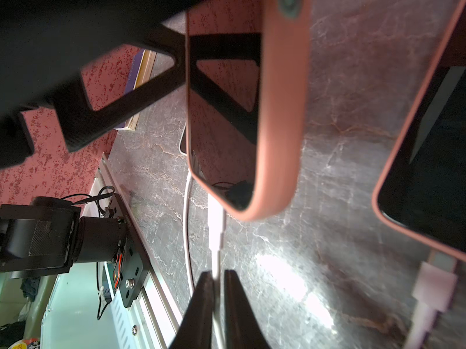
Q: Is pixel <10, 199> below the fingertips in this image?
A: no
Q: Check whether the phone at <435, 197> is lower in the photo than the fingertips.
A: no
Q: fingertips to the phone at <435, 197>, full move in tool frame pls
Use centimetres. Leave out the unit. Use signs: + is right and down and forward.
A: (10, -4, 2)
